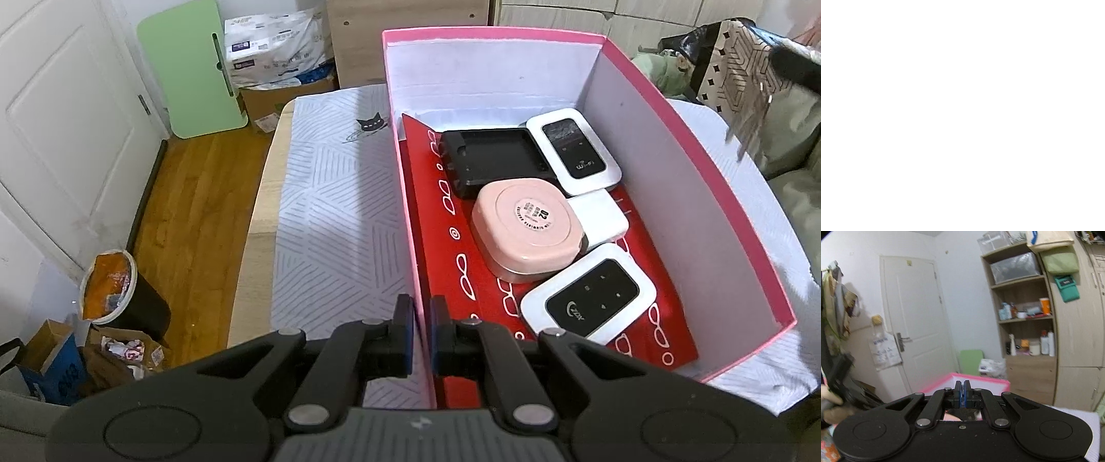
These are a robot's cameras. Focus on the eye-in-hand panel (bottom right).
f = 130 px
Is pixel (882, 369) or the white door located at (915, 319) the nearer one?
pixel (882, 369)

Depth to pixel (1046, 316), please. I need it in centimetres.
78.6 cm

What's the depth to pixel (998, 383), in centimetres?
32.0 cm

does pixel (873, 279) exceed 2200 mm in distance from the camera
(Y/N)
N

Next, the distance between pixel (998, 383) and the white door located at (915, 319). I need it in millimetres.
1321 mm

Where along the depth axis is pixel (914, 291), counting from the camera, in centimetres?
136.2 cm

